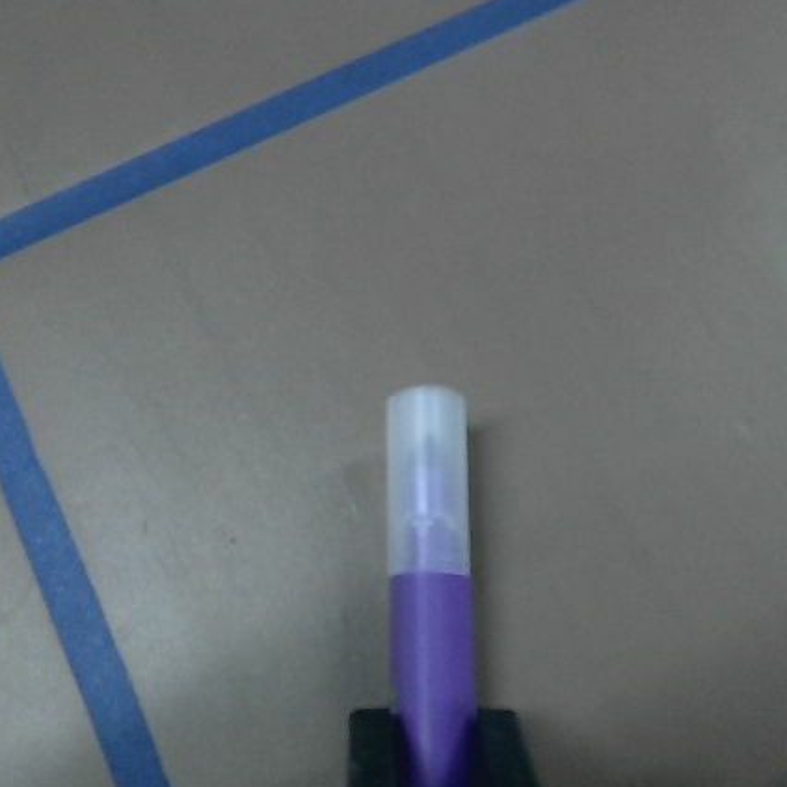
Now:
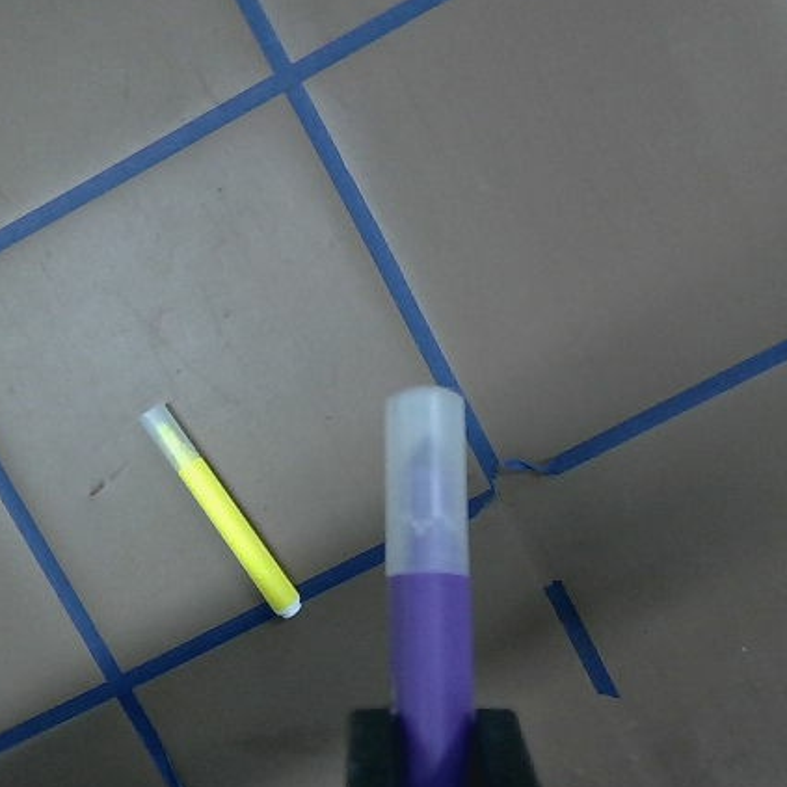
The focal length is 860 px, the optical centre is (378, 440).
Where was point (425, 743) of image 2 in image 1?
moved
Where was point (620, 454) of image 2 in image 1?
out of view
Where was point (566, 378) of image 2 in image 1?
out of view
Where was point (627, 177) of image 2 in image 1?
[697, 493]
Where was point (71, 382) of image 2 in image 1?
out of view
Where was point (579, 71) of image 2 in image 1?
[568, 268]
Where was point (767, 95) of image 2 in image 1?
out of view
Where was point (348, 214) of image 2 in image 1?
[30, 562]
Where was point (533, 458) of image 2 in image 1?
out of view
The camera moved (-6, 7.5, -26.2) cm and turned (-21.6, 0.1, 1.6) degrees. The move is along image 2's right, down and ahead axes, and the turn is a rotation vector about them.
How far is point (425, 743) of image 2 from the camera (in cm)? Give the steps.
Match in image 1: it moved, so can't triangulate
Depth by eye ≈ 15.3 cm
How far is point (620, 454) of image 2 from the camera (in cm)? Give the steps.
Match in image 1: out of view, so can't triangulate
Depth by eye ≈ 45.2 cm
